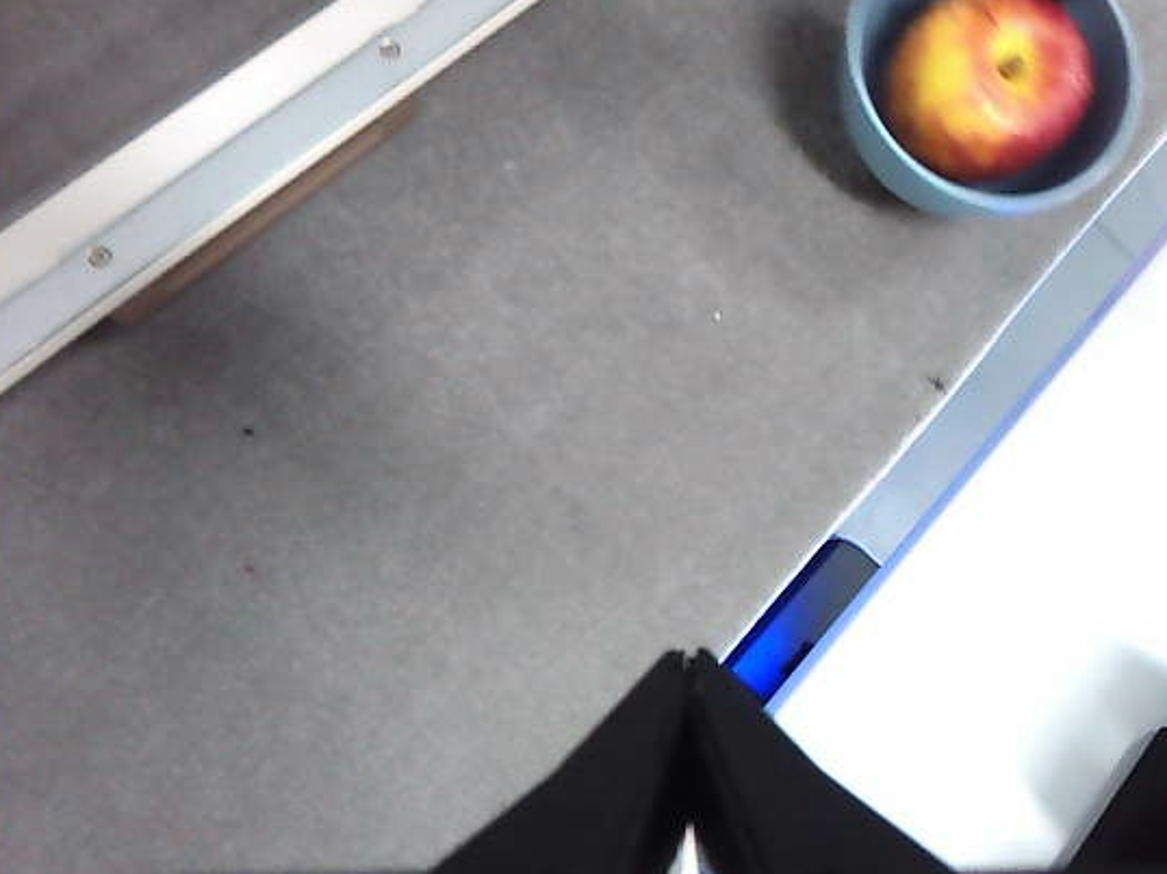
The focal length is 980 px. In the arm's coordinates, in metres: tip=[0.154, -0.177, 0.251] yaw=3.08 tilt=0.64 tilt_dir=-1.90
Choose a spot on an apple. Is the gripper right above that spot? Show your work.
Apple: at (990, 74)
Going straight down, the gripper lands at: (562, 736)
Offset right in the picture ≈ 0.156 m
Offset up in the picture ≈ 0.249 m
Picture right, in the arm's axes = (cos(yaw), sin(yaw)) = (cos(3.08), sin(3.08)) = (-0.998, 0.062)
Picture up, in the arm's axes = (-sin(yaw), cos(yaw)) = (-0.062, -0.998)
Move = offset right × picture right + offset up × picture up = 0.156 × (-0.998, 0.062) + 0.249 × (-0.062, -0.998) = (-0.171, -0.239) m
New position = tip + move = (0.154, -0.177) + (-0.171, -0.239) = (-0.017, -0.416) m
Distance to move = √((-0.171)² + (-0.239)²) = 0.294 m
Lined up (within 0.02 m)? 0.294 ≥ 0.02, so no
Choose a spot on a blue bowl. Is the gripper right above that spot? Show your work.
Blue bowl: at (894, 165)
Going straight down, the gripper lands at: (562, 736)
Offset right in the picture ≈ 0.124 m
Offset up in the picture ≈ 0.220 m
Picture right, in the arm's axes = (cos(yaw), sin(yaw)) = (cos(3.08), sin(3.08)) = (-0.998, 0.062)
Picture up, in the arm's axes = (-sin(yaw), cos(yaw)) = (-0.062, -0.998)
Move = offset right × picture right + offset up × picture up = 0.124 × (-0.998, 0.062) + 0.220 × (-0.062, -0.998) = (-0.137, -0.212) m
New position = tip + move = (0.154, -0.177) + (-0.137, -0.212) = (0.017, -0.389) m
Distance to move = √((-0.137)² + (-0.212)²) = 0.252 m
Lined up (within 0.02 m)? 0.252 ≥ 0.02, so no
